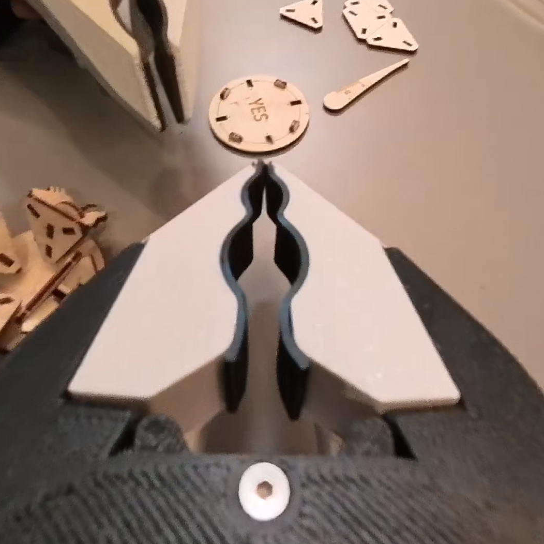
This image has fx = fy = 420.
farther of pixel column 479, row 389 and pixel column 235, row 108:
pixel column 235, row 108
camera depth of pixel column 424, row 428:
7cm
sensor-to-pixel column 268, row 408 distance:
16cm
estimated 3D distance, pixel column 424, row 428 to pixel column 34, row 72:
26cm
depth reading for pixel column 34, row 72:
22cm
